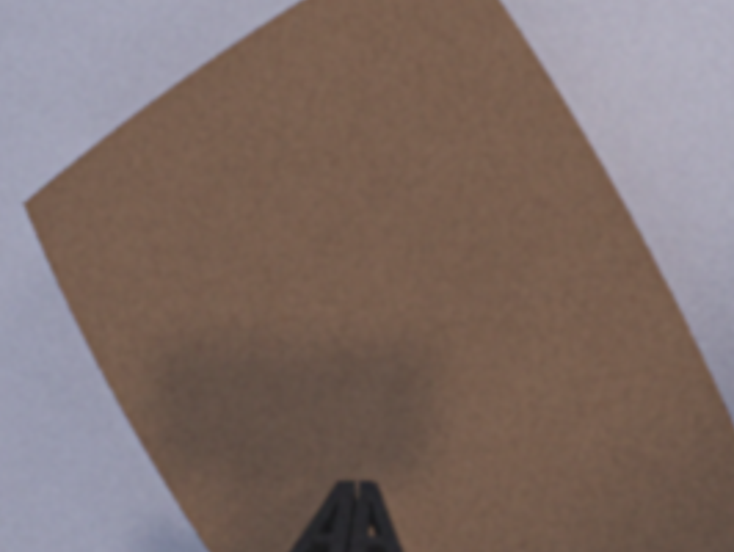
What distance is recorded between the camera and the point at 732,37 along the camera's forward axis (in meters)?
0.181

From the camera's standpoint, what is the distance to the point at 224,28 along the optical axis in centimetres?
21.2

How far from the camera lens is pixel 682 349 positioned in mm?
151

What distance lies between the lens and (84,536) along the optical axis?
9.44 inches

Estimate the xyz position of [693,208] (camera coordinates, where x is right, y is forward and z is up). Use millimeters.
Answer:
(110, 189, 22)

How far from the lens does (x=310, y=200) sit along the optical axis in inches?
6.48

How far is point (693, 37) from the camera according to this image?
0.184 meters

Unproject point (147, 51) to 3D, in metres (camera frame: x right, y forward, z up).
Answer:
(-0.085, 0.218, 0.085)

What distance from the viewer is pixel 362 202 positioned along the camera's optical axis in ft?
0.532

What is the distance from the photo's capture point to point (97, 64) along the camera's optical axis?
0.728 ft
